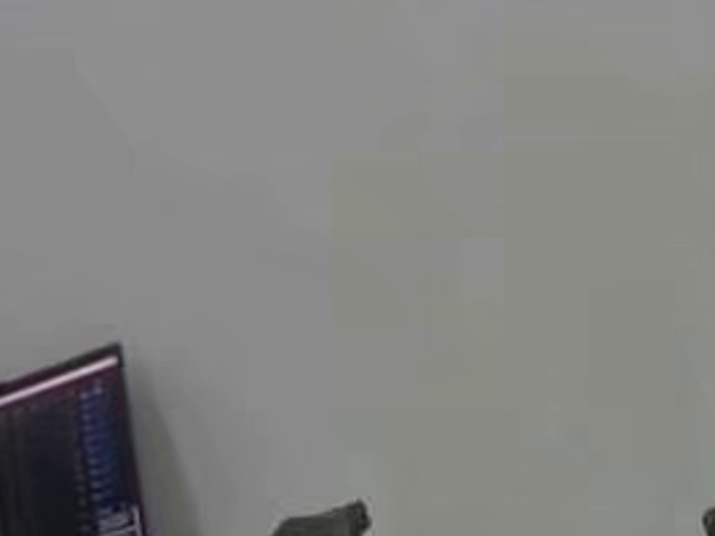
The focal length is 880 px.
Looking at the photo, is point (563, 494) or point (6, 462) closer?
point (563, 494)

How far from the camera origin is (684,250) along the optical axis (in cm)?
67.1

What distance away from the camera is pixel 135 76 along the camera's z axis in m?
0.852

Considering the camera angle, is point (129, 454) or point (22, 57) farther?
point (22, 57)

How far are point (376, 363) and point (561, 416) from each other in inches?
6.58

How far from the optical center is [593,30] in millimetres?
697

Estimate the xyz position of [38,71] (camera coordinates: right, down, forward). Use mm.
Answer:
(-291, -182, 890)

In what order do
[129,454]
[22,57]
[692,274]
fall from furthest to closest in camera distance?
[22,57]
[129,454]
[692,274]

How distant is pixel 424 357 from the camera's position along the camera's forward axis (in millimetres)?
754

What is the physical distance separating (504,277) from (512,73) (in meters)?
0.168

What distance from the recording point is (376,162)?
0.768 m

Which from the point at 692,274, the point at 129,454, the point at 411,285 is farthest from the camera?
the point at 129,454

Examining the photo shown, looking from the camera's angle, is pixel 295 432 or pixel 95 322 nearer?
pixel 295 432

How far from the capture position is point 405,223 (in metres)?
0.759

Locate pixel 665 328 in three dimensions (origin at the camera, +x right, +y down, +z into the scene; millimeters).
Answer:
(247, 48, 677)

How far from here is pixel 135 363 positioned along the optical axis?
0.861 m

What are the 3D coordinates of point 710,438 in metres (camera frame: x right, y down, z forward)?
(0.282, 0.136, 0.663)

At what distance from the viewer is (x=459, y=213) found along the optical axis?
741 millimetres

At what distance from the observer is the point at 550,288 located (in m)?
0.712

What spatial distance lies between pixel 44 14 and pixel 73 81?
0.069 meters

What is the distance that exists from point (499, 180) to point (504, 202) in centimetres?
1.8

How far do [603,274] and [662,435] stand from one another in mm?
139

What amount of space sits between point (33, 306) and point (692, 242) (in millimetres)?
616
